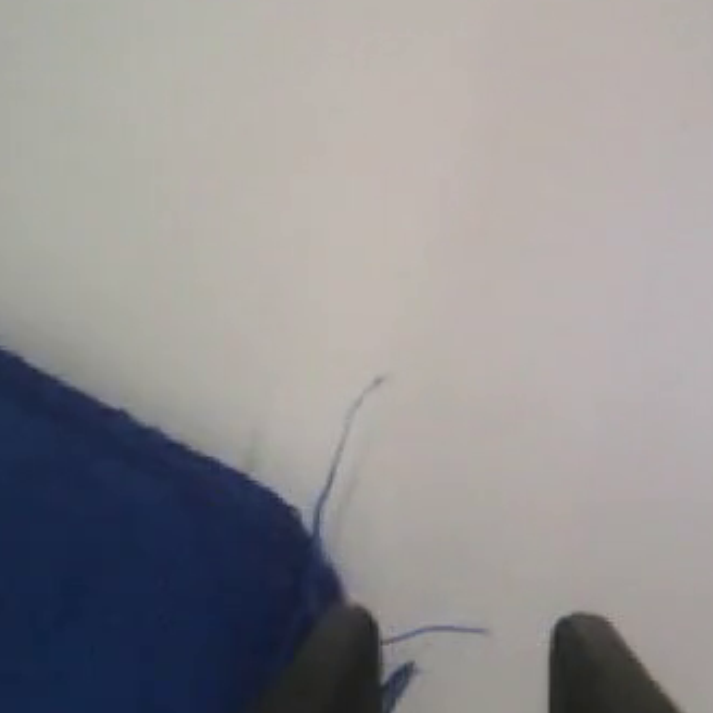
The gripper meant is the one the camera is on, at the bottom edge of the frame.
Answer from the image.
Please report the distance between the fingertips and the blue towel at [35, 601]. (in mm) A rough figure will do. Spell it out.
=> fifty-nine millimetres
